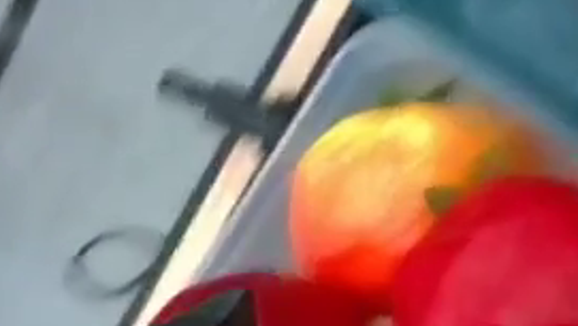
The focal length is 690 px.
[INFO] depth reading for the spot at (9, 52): 162 cm.
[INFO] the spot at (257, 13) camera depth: 131 cm.
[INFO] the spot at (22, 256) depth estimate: 151 cm.
